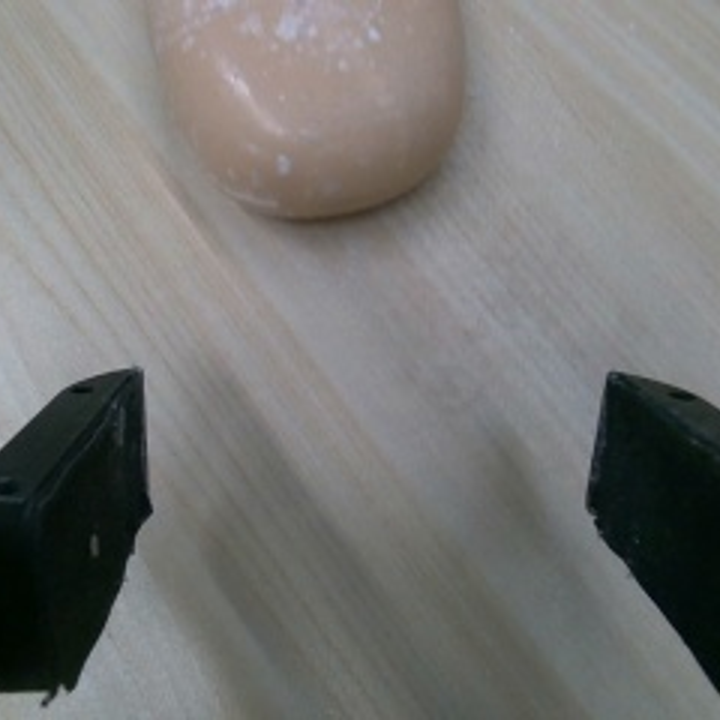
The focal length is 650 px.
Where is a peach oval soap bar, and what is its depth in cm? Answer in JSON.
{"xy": [310, 100], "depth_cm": 10.7}
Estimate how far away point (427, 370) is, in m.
0.12
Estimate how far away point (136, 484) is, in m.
0.09
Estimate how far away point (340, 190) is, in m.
0.11
